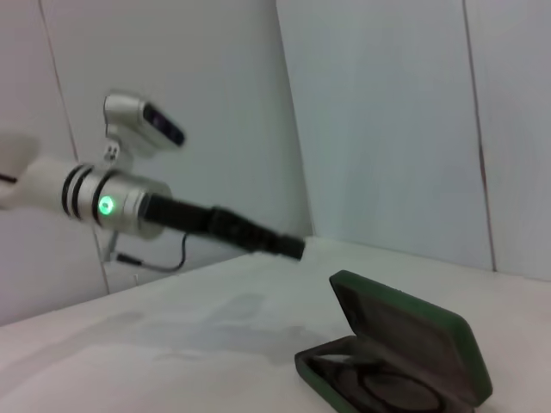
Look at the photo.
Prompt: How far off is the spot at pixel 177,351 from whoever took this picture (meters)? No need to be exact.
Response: 0.55 m.

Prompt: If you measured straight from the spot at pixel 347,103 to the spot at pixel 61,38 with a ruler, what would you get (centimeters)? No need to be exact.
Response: 41 cm.

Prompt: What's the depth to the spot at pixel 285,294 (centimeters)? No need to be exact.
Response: 67 cm.

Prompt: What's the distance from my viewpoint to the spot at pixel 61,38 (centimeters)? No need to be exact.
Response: 71 cm.

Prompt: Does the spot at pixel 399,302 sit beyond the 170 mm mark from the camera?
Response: Yes.

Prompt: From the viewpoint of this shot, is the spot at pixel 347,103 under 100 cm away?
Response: Yes.

